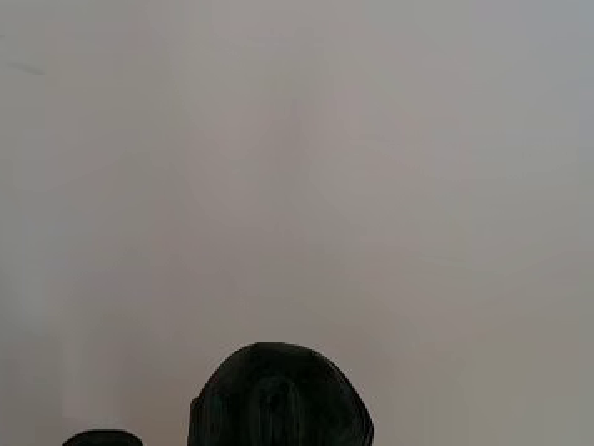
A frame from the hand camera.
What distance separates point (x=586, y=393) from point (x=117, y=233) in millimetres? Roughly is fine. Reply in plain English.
The distance from point (x=586, y=393) to point (x=117, y=233) is 343 mm.

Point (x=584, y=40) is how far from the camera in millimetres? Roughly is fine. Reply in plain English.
From the viewpoint of this photo, point (x=584, y=40) is 379 mm away.

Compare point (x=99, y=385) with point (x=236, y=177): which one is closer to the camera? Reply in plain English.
In this photo, of point (x=99, y=385) and point (x=236, y=177), the one closer to the camera is point (x=236, y=177).

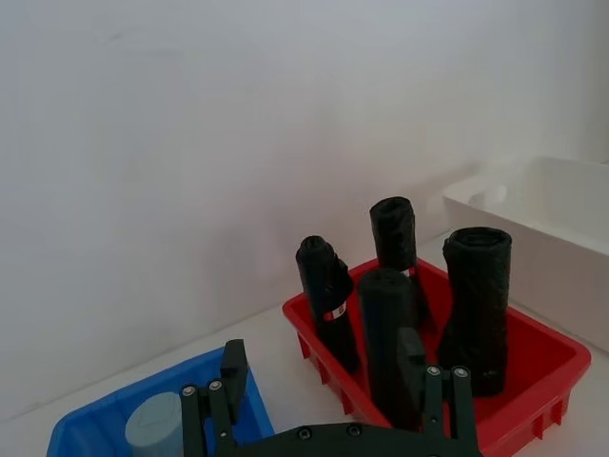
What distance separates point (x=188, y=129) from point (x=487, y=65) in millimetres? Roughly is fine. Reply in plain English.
The distance from point (x=188, y=129) to point (x=487, y=65) is 455 mm.

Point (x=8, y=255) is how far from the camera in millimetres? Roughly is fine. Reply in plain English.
From the viewpoint of this photo, point (x=8, y=255) is 387 mm away.

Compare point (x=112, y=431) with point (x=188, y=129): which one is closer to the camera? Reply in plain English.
In this photo, of point (x=112, y=431) and point (x=188, y=129), the one closer to the camera is point (x=112, y=431).

